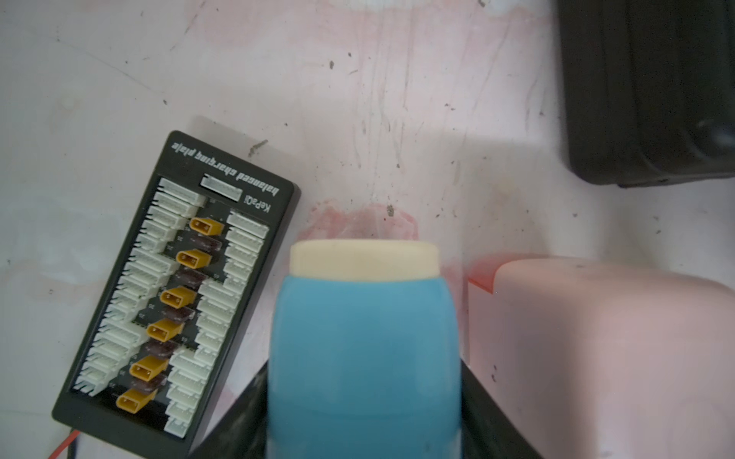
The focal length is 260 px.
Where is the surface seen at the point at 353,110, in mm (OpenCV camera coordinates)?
(-5, -61, 148)

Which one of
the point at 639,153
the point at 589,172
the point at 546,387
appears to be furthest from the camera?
the point at 589,172

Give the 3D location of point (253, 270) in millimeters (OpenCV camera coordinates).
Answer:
(-54, 22, 127)

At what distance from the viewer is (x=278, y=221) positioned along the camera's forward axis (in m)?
0.127

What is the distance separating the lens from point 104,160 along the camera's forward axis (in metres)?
0.144

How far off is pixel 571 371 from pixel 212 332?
14.4cm

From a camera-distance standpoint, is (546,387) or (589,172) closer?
(546,387)

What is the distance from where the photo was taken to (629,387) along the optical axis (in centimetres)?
6.9

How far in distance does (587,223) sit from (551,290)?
98mm

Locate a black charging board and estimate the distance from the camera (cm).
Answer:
[179, 286], 13.0 cm

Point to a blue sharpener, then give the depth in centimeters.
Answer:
[364,358], 5.8 centimeters

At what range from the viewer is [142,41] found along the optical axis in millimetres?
146

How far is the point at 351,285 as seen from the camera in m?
0.062

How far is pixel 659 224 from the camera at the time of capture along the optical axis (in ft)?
0.497

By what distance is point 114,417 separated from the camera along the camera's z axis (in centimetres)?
12.3

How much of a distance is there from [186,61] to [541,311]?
0.673ft

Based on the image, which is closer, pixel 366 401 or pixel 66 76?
pixel 366 401

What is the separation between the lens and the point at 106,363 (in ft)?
0.409

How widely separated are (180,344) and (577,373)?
0.541 ft
